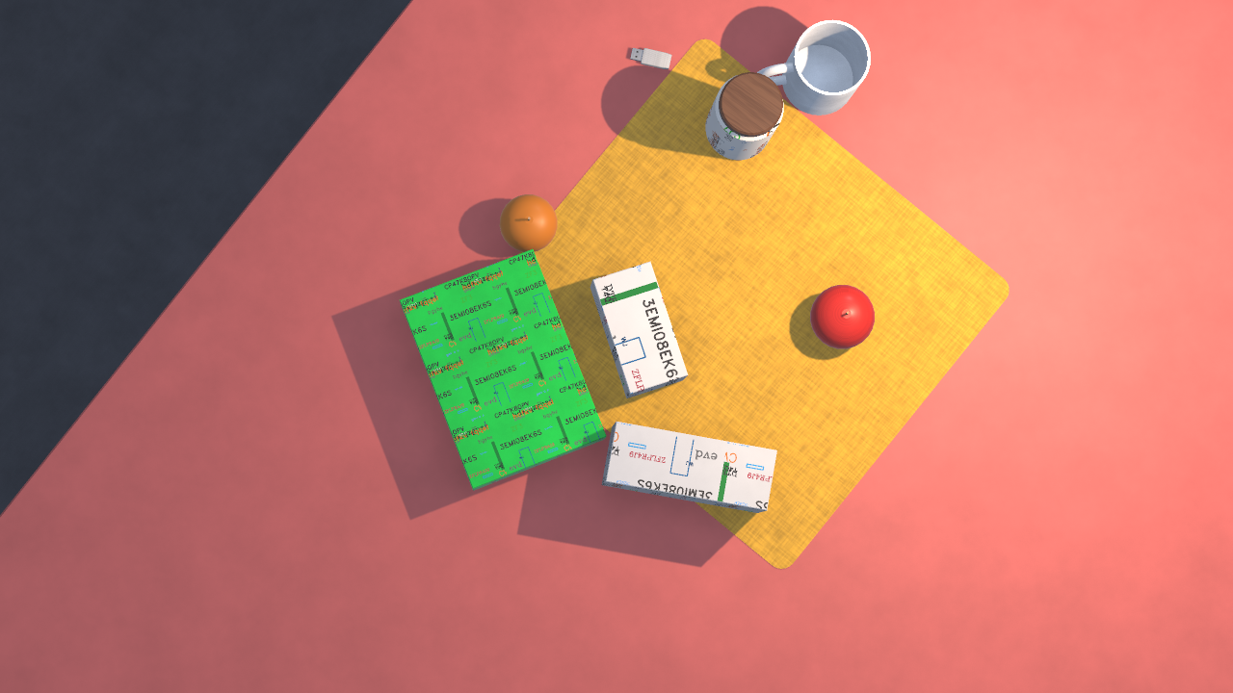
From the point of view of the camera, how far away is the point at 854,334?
8.510 feet

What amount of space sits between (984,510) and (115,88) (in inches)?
56.20

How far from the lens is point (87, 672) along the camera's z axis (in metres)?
2.578

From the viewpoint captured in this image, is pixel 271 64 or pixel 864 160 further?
pixel 271 64

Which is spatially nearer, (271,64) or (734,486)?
(734,486)

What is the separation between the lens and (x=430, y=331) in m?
2.570

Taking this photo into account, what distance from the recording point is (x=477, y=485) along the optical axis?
8.390ft

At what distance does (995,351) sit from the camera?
2.656 metres

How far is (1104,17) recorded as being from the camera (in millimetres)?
2696

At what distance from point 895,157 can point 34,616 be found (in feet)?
3.348

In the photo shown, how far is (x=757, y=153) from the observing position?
2.648 meters

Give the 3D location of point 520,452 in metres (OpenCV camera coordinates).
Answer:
(-0.098, 0.109, 2.562)

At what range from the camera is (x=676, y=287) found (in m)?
2.645

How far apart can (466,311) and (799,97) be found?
1.362ft

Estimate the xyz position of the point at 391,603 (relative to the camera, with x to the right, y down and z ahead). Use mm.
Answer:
(-233, 266, 2600)

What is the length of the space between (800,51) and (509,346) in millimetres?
450

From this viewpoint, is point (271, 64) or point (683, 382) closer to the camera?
point (683, 382)
